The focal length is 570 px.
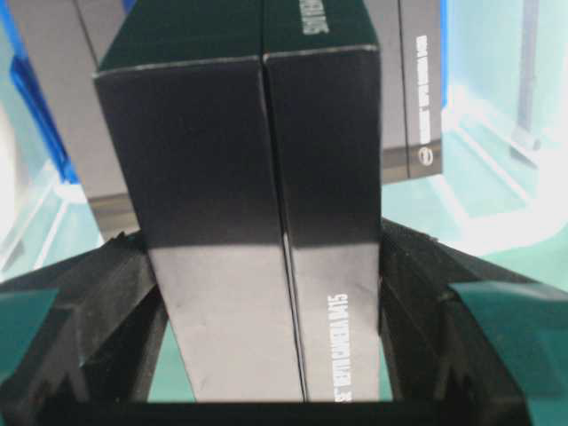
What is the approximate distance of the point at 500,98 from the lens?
341 millimetres

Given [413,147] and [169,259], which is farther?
[413,147]

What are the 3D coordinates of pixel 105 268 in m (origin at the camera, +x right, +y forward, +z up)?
(-0.032, 0.106, -0.011)

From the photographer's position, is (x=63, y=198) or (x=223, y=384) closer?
(x=223, y=384)

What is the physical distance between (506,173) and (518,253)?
0.214 meters

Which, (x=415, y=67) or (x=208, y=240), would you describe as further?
(x=415, y=67)

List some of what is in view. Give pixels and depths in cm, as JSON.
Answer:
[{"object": "box", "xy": [258, 177], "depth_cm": 11.4}]

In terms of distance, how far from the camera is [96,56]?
28.0cm

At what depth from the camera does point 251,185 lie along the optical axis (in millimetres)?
116

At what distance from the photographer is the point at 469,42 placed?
36.7 cm

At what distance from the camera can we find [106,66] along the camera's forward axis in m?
0.102

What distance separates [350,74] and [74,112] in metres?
0.225

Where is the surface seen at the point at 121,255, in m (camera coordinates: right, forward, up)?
(-0.032, 0.116, -0.009)

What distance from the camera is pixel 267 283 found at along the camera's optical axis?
0.436 feet

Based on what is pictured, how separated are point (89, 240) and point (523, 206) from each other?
0.283 metres

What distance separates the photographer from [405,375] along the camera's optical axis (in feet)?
0.410

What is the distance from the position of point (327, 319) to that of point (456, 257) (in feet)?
0.142

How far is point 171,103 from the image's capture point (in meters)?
0.104
